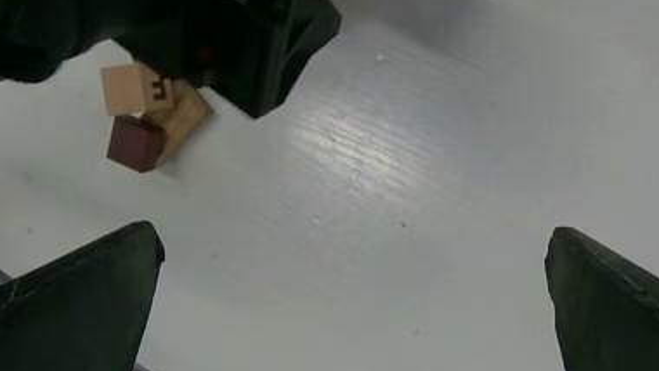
In the gripper's forward direction, the gap from the tips to the loose blocks at (150, 115) measures 21.7 cm.
For the fingers to line up with the loose blocks at (150, 115), the hand should shift 14.1 cm left.
